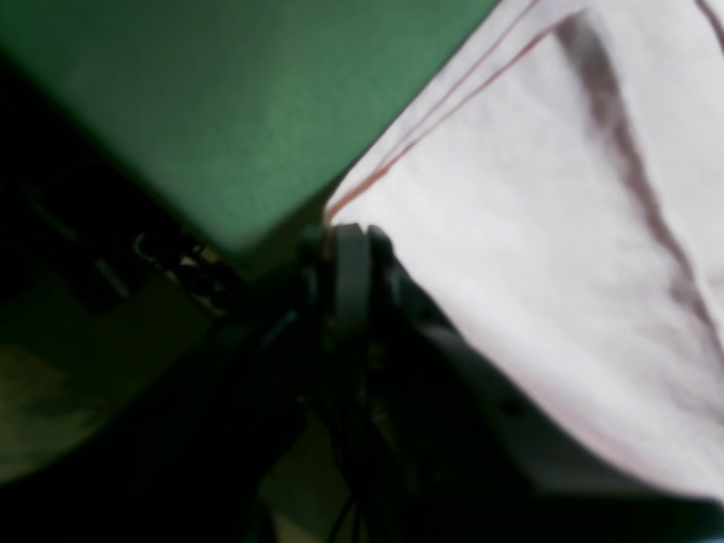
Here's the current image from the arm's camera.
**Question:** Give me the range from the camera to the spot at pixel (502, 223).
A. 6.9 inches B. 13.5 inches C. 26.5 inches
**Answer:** A.

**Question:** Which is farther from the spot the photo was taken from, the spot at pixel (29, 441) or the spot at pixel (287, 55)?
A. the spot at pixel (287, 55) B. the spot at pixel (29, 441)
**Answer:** B.

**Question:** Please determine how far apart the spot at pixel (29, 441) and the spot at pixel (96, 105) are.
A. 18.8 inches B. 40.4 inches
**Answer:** B.

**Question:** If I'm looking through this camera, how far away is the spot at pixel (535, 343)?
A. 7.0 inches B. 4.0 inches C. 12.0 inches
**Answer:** A.

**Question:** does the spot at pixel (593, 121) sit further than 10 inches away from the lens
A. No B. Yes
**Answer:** A.

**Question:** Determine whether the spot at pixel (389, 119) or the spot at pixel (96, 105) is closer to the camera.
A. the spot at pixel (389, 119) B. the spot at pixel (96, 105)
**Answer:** B.

